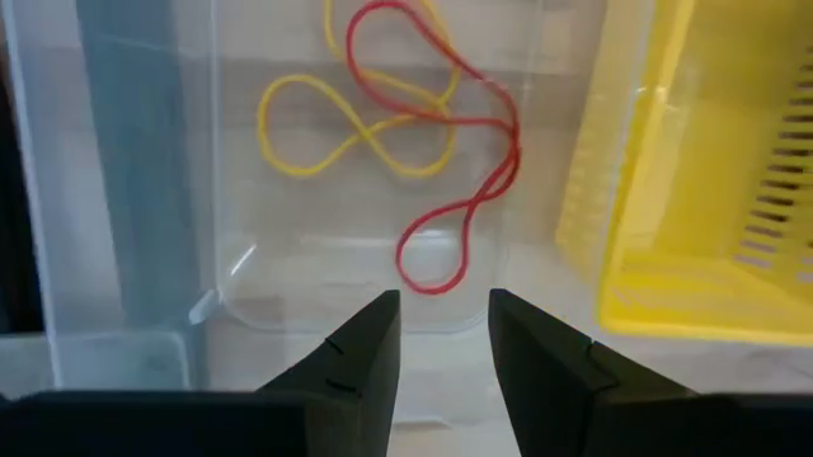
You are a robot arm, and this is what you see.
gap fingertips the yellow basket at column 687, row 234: 0.14 meters
